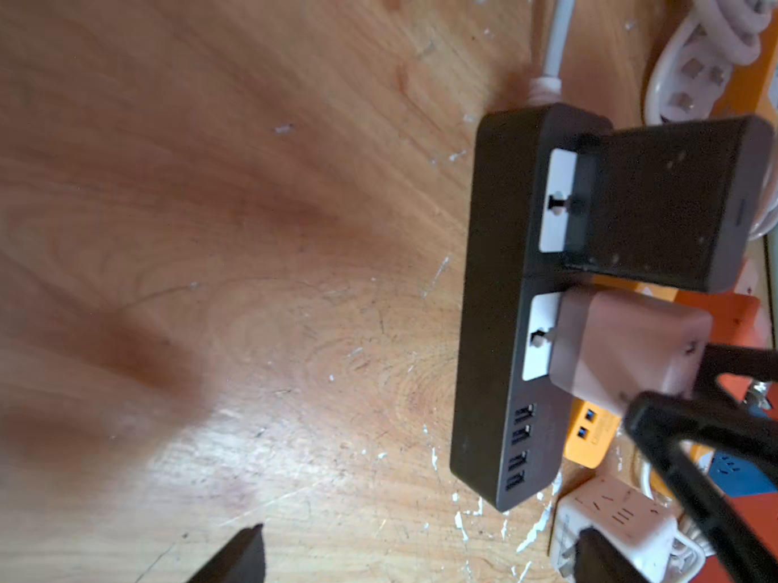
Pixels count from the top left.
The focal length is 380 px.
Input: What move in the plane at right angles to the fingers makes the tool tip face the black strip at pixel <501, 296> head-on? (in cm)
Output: Go 3.3cm right and 3.3cm up.
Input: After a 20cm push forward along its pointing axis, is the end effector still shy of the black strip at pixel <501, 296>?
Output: no
